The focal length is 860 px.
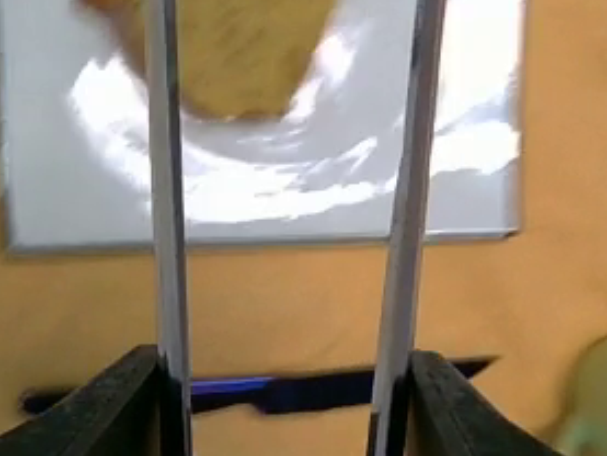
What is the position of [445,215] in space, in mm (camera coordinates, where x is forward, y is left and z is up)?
(380, -63, 5)

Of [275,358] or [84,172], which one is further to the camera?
[275,358]

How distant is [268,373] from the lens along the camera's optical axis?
37.4cm

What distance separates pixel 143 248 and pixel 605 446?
227mm

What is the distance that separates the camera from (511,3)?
37.9cm

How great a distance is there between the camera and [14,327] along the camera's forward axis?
1.106 feet

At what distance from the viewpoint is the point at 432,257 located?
39.0 cm

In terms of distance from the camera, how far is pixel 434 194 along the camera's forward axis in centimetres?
37.7

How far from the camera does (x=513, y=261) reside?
0.41m

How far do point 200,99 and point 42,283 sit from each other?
0.10 m

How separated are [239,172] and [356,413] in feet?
0.41

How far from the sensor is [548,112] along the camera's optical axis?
39.9 centimetres

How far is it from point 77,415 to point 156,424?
3.2 centimetres

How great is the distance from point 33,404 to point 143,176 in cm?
10.2

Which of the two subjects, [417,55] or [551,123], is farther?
[551,123]

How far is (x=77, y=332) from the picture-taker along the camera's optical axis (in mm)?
345

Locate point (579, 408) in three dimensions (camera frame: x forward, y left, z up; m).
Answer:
(0.416, -0.136, -0.089)

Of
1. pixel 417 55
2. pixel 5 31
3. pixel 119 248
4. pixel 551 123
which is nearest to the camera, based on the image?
pixel 5 31

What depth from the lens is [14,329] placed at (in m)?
0.34

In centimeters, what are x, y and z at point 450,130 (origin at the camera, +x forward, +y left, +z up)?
(37.6, -6.4, 4.2)

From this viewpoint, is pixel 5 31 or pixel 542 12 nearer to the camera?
pixel 5 31

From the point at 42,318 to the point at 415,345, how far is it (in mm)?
165

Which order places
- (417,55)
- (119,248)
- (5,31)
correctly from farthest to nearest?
1. (417,55)
2. (119,248)
3. (5,31)
